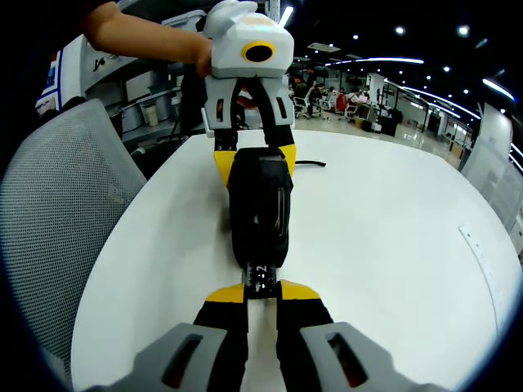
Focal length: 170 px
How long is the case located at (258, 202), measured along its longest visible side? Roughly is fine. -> 0.09 m.
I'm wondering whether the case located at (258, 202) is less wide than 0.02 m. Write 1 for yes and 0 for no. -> 0
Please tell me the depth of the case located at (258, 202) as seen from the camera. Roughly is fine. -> 0.11 m.
